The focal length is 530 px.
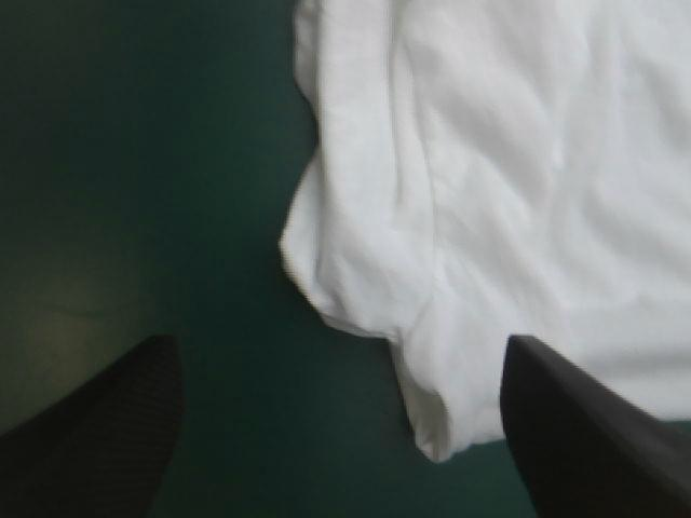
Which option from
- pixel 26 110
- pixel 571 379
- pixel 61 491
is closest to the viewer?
pixel 61 491

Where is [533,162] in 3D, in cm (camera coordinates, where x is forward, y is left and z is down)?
(24.8, -8.9, -3.3)

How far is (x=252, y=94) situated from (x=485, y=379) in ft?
0.544

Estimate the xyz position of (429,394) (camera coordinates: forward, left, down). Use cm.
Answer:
(24.0, -3.9, 7.3)

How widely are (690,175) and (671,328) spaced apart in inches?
2.84

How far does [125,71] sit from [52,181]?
57mm

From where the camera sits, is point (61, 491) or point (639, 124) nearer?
point (61, 491)

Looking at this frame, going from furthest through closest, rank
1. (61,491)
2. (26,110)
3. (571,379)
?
(26,110) → (571,379) → (61,491)

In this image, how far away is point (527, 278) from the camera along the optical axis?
0.246 meters

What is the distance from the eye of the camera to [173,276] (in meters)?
0.236

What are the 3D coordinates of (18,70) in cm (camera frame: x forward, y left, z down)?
(23.3, 13.9, -7.0)

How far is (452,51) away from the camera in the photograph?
0.248m

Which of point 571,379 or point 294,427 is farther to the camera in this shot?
point 294,427

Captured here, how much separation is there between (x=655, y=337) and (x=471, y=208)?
0.339 feet

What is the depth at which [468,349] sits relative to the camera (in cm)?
24.3

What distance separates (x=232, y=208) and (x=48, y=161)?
0.081 m

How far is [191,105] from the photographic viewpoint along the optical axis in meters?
0.238

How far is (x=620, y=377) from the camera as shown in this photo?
247 mm

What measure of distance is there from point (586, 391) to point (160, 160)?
19.8 cm

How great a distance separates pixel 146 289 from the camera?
0.235m

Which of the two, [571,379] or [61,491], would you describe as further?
[571,379]

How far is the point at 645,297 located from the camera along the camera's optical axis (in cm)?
24.9

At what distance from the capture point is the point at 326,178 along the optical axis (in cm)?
24.1
